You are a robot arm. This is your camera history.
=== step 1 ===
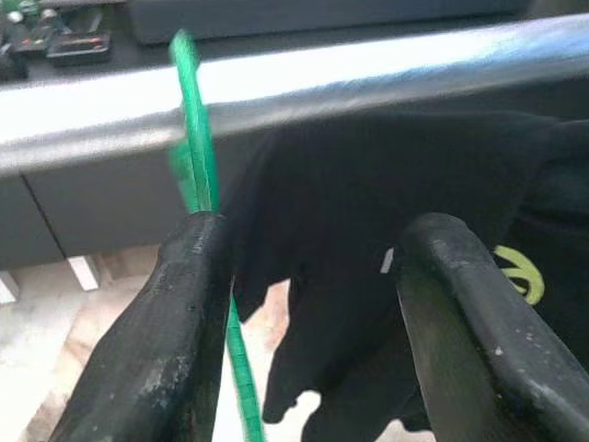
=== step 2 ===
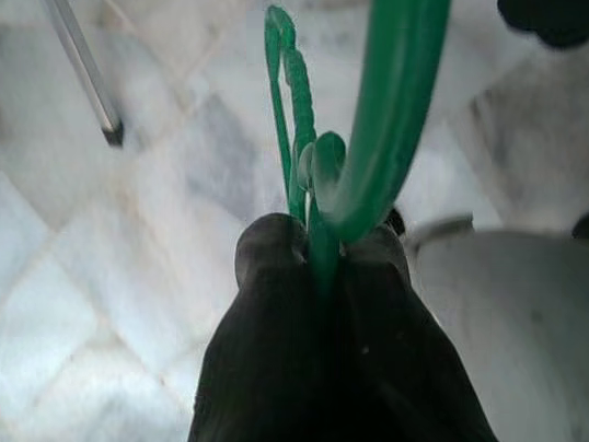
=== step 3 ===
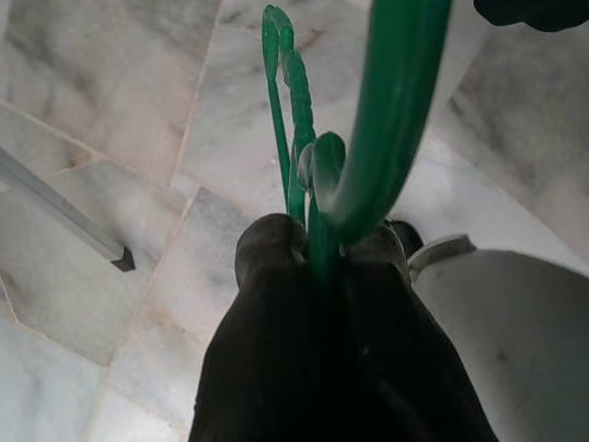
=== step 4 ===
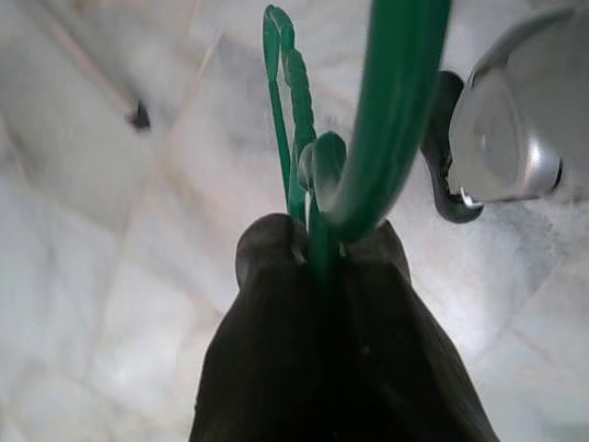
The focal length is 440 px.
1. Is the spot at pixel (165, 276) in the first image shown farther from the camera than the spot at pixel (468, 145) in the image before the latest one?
no
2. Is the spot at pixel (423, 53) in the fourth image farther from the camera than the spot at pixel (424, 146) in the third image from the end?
no
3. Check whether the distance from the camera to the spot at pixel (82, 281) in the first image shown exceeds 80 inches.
no
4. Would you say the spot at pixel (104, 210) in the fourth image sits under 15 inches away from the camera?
no
